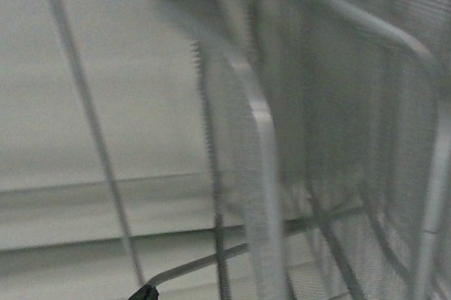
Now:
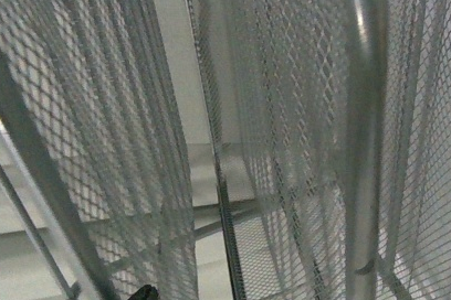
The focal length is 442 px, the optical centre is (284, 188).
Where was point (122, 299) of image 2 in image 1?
on the gripper
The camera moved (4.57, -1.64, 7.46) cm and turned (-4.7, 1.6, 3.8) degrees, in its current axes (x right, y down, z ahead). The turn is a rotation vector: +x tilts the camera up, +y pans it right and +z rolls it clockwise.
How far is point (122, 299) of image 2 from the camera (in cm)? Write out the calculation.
Match in image 1: it moves with the camera, so can't triangulate
Depth by eye ≈ 10.1 cm
